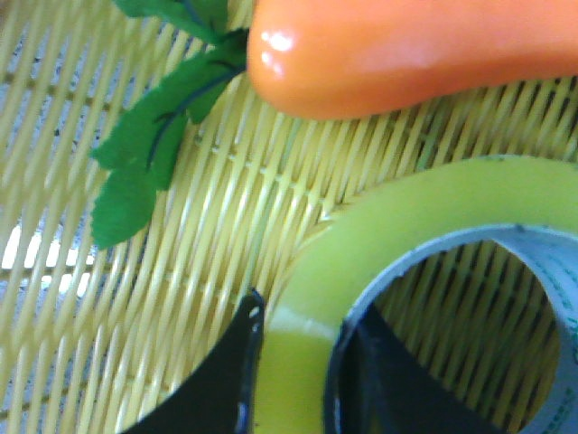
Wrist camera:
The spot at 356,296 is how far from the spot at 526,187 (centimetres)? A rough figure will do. about 4 centimetres
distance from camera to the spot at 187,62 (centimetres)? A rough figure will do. about 11 centimetres
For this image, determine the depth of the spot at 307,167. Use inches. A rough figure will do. about 6 inches
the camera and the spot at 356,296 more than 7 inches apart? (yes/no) no
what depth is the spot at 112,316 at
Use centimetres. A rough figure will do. about 14 centimetres
